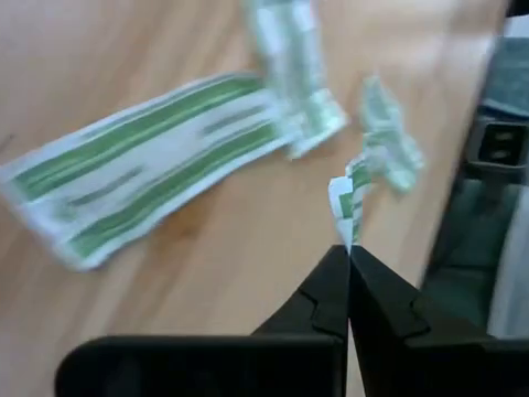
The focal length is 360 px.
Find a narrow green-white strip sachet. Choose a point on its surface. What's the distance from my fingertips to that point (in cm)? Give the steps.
Where the fingertips would meet: pixel (345, 263), depth ≈ 11.0 cm
Narrow green-white strip sachet: pixel (93, 188), depth ≈ 9.2 cm
Ahead = object depth - fingertip depth = 9.2 - 11.0 = -1.8 cm
Right of the fingertips ≈ -6.7 cm
Down from the fingertips ≈ -2.3 cm
Total distance = sqrt(ahead^2 + right^2 + down^2) = sqrt((-1.8)^2 + (-6.7)^2 + (-2.3)^2) = 7.3 cm
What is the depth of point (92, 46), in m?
0.09
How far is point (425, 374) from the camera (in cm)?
4.8
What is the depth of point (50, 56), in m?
0.08
